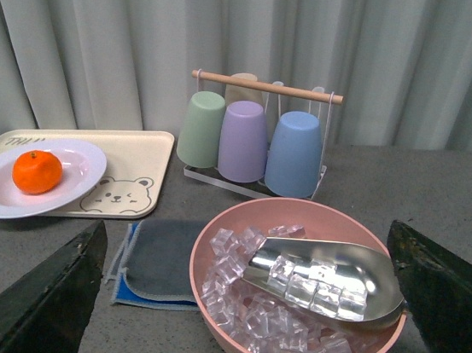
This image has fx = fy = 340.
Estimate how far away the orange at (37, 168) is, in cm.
57.2
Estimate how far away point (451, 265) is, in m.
0.078
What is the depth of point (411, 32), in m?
0.604
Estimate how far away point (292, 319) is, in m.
0.311
